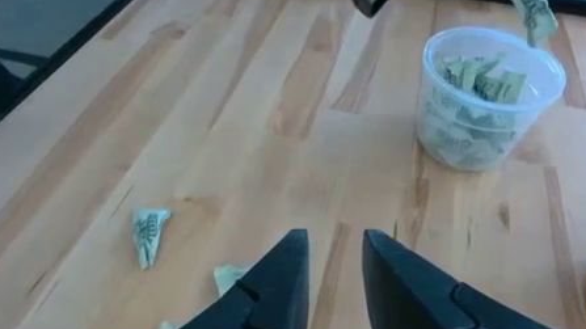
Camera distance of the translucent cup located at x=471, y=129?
around 0.31 meters

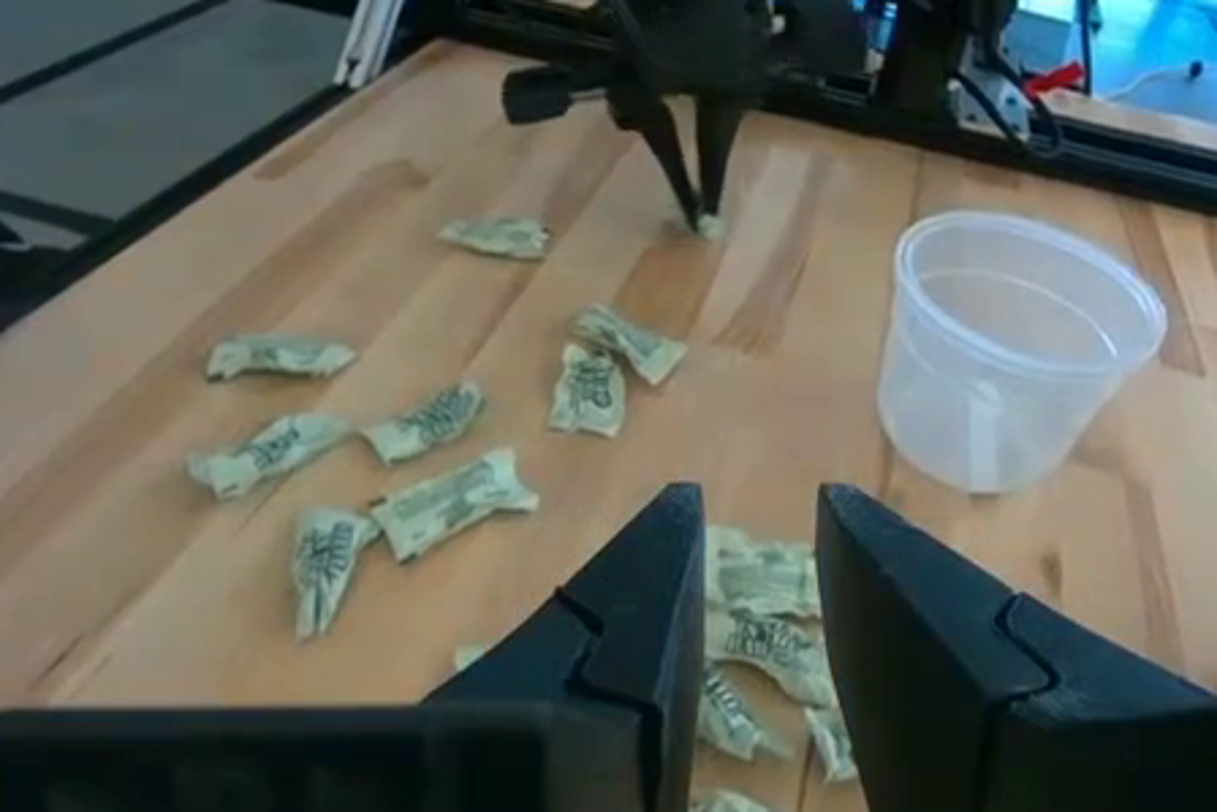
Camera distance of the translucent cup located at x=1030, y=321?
around 0.40 meters

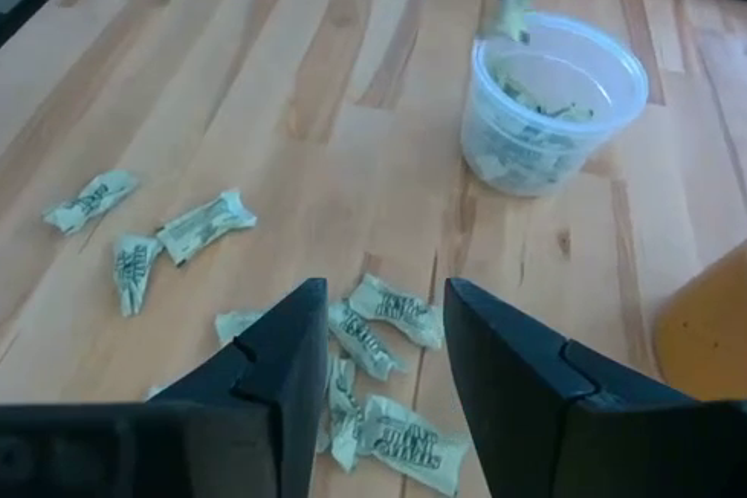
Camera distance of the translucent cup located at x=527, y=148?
around 0.30 meters

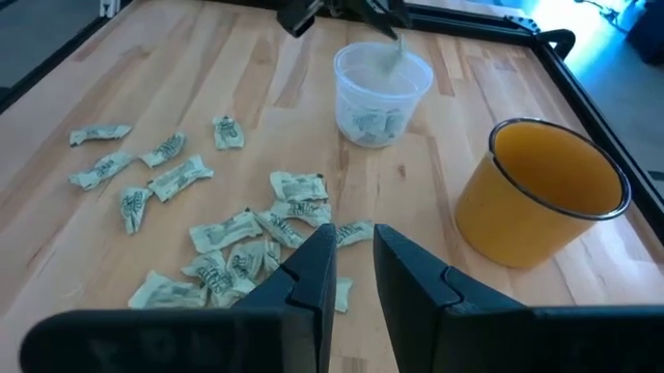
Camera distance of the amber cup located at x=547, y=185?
around 0.33 meters

